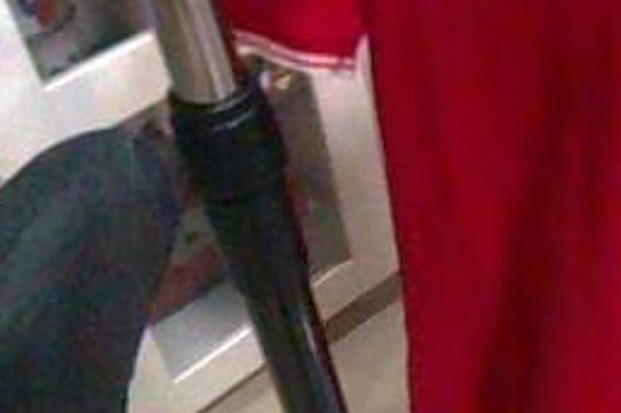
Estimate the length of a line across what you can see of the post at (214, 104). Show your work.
Physical size ≈ 2.6 cm
Edge pixels: (172, 119), (259, 90)
Size in the image = √((259 − 172)² + (119 − 90)²) = 92 px
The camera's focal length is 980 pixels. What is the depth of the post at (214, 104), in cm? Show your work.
Distance from the camera = focal length × physical size ÷ size in the image = 980 × 2.6 ÷ 92 = 27.7 cm
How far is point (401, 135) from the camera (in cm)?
55.2
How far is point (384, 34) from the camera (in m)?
0.51
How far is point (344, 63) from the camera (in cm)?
52.0
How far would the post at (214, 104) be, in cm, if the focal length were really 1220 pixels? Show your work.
Distance from the camera = focal length × physical size ÷ size in the image = 1220 × 2.6 ÷ 92 = 34.5 cm
